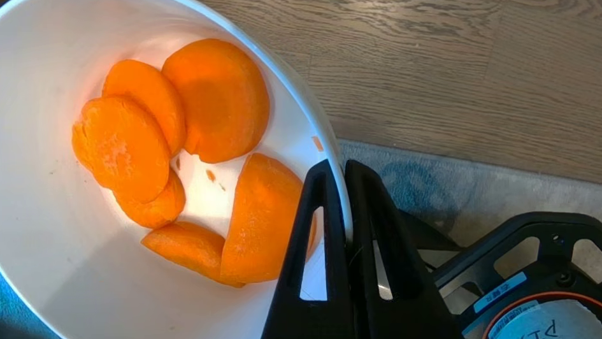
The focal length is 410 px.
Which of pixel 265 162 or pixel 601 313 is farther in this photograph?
pixel 601 313

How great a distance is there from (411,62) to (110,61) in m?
0.66

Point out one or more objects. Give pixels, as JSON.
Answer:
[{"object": "dish", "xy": [27, 262]}]

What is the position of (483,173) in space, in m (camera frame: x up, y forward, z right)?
(-0.007, 0.779, 0.352)

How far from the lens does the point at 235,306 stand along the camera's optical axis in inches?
6.30

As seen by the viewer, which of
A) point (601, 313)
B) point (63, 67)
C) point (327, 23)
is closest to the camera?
point (63, 67)

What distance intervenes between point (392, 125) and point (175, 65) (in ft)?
2.22

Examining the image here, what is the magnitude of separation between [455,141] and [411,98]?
0.397ft

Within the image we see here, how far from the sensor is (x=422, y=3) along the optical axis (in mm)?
697

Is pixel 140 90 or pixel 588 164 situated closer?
pixel 140 90

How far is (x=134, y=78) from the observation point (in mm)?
141

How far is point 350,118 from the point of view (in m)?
0.78

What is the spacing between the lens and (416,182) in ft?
2.60

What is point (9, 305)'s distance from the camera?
984 millimetres

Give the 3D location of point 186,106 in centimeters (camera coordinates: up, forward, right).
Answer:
(2.2, 14.3, -4.0)

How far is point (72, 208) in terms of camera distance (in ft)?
0.49

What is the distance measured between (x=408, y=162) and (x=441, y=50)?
0.691 feet

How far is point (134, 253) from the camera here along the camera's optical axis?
0.16 m
